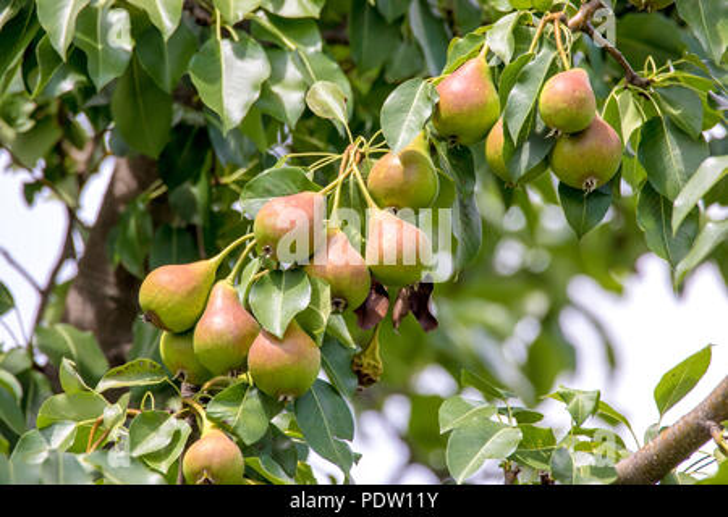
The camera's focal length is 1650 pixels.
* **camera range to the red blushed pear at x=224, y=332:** 98 cm
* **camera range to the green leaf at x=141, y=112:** 129 cm
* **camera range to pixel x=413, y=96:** 101 cm
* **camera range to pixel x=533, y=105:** 101 cm
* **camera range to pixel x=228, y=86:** 113 cm
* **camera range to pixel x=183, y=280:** 101 cm
